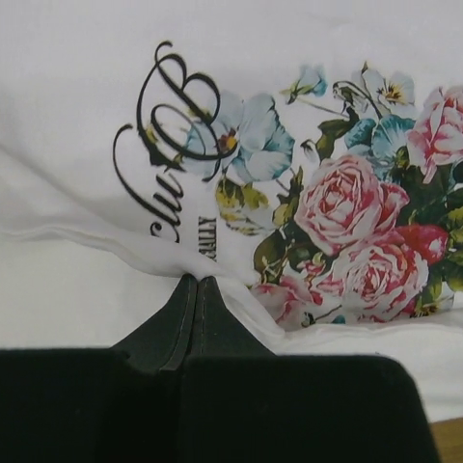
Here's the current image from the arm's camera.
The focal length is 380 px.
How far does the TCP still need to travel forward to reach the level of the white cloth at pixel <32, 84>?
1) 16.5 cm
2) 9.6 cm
2

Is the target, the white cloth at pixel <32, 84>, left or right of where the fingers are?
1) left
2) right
1

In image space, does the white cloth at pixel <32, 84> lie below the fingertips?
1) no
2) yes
1

